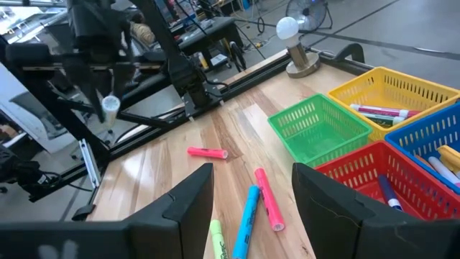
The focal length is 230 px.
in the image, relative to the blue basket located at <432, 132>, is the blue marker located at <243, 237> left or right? Left
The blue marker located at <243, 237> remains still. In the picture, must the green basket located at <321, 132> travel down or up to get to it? Down
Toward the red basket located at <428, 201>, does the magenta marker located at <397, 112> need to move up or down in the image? Down
